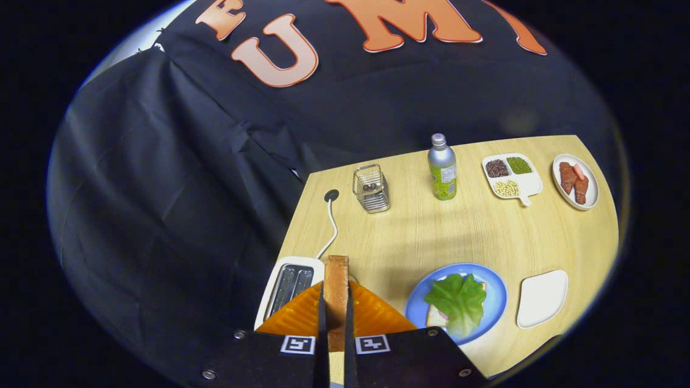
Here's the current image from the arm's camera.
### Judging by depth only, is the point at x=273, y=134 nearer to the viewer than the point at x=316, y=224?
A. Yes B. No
B.

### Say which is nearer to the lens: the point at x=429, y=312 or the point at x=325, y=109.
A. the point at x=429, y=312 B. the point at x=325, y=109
A.

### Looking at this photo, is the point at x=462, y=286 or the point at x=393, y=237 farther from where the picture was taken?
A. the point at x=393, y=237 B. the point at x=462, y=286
A.

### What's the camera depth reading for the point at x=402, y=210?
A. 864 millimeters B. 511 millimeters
B.

